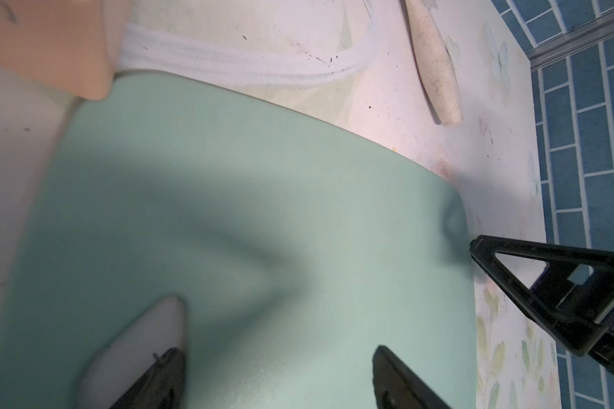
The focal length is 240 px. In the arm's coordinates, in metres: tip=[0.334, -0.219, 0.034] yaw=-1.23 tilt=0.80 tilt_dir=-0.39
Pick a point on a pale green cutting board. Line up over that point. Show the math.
Pale green cutting board: at (209, 197)
Where the gripper would land: (254, 327)
Offset right in the image ≈ -0.022 m
Offset up in the image ≈ 0.057 m
Image right, in the arm's axes = (cos(yaw), sin(yaw)) = (cos(-1.23), sin(-1.23)) = (0.334, -0.942)
Image up, in the arm's axes = (-sin(yaw), cos(yaw)) = (0.942, 0.334)
Move = offset right * image right + offset up * image up = -0.022 * (0.334, -0.942) + 0.057 * (0.942, 0.334) = (0.046, 0.040) m
New position = tip + move = (0.334, -0.219) + (0.046, 0.040) = (0.380, -0.179) m
Length of the move = sqrt(0.046^2 + 0.040^2) = 0.061 m
Lined up already (within 0.02 m)? 0.061 >= 0.02, so no
